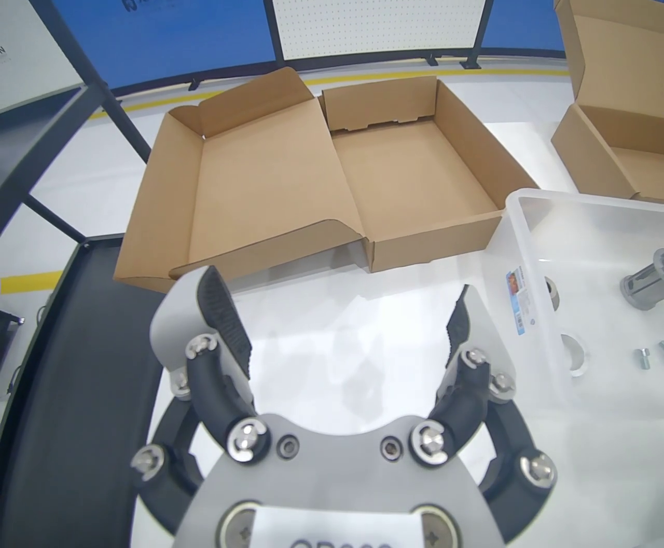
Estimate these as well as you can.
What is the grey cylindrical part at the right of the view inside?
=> It is inside the clear plastic tub.
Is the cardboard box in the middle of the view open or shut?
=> Open
Tell me the distance from the camera to the white pegboard panel located at (379, 23). Measure in metres.
=> 1.311 m
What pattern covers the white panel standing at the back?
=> Rows of small dots
What's the depth to the bin located at (522, 245), in metres?
=> 0.203 m
What distance separates the white pegboard panel located at (379, 23) from the bin located at (522, 245), in metres?
=> 1.791 m
Could you estimate how far the surface at (390, 4) is from the camera, in metres?
=> 1.230 m
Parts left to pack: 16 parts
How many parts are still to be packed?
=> 16 parts
